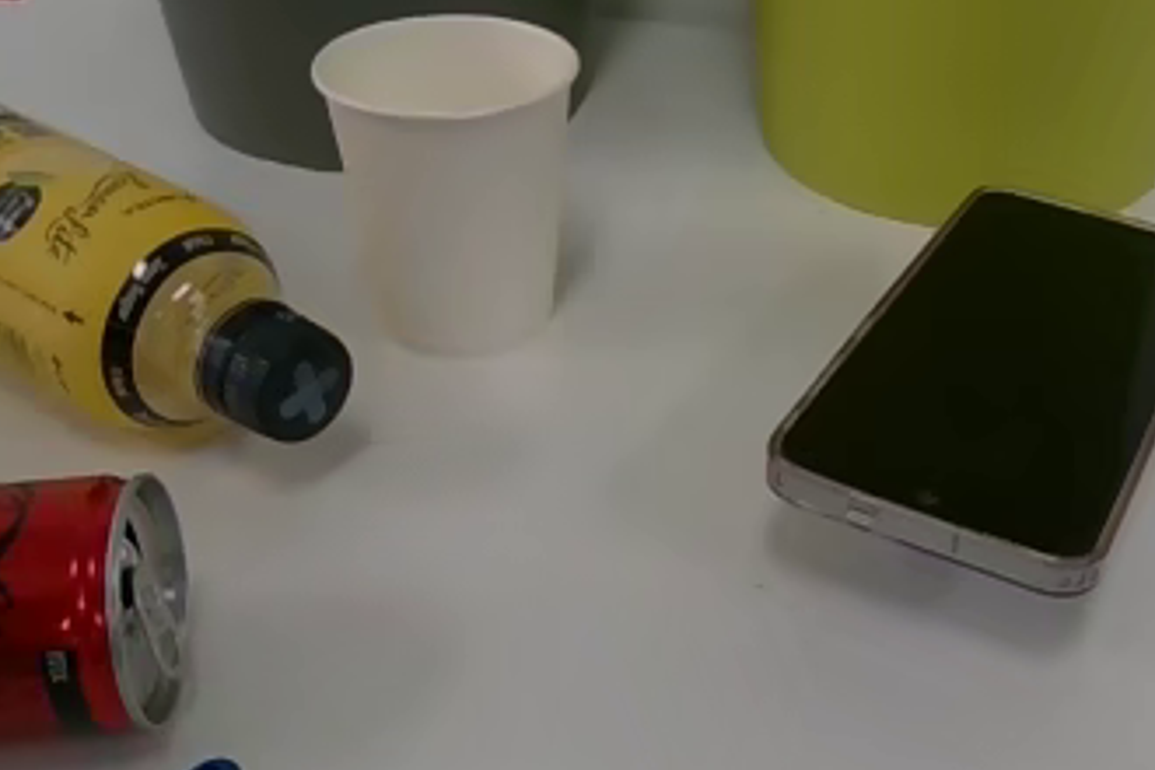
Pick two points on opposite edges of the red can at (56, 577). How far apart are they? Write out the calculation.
Actual size ≈ 5.0 cm
Endpoints: (56, 481), (56, 729)
Size in the image = 729 - 481 = 248 px
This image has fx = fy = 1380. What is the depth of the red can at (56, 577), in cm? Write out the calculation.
Distance = focal length · actual size / size in the image = 1380 · 5.0 / 248 = 27.8 cm
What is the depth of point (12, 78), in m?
0.560
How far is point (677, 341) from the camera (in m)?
0.419
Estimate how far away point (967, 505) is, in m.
0.299
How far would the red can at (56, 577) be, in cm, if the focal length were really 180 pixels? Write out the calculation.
Distance = focal length · actual size / size in the image = 180 · 5.0 / 248 = 3.6 cm
